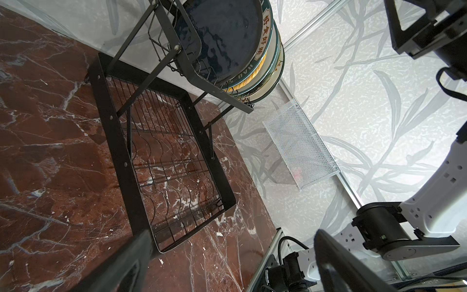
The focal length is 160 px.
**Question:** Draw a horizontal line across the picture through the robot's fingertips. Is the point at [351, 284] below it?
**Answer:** yes

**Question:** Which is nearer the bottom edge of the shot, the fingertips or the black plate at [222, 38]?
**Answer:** the fingertips

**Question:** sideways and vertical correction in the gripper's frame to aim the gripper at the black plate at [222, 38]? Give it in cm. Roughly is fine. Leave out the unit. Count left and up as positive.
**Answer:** [+2, +12]

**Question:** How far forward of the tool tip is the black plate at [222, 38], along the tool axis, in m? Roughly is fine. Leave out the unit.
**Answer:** 0.32

